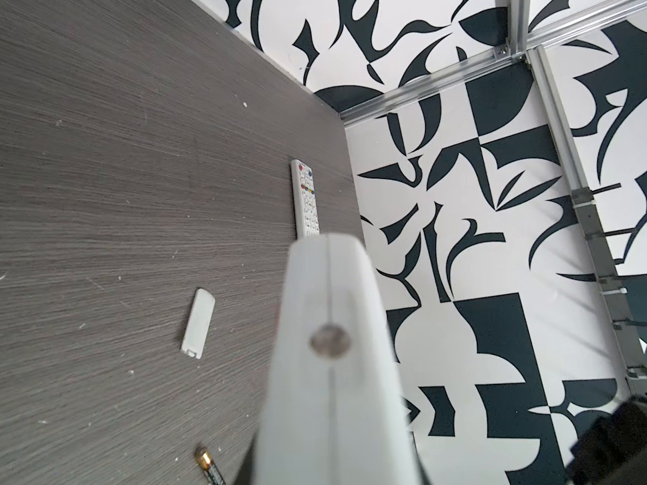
**is the point at (68, 250) behind the point at (247, 429) depth-wise**
No.

**Range to the point at (216, 451) in inches?**
14.0 in.

**Identify whichever of the point at (5, 130) and the point at (385, 34) lies farther from the camera.**
The point at (385, 34).

**Need depth of the point at (204, 41) from the camera. (in inches)**
17.2 in.

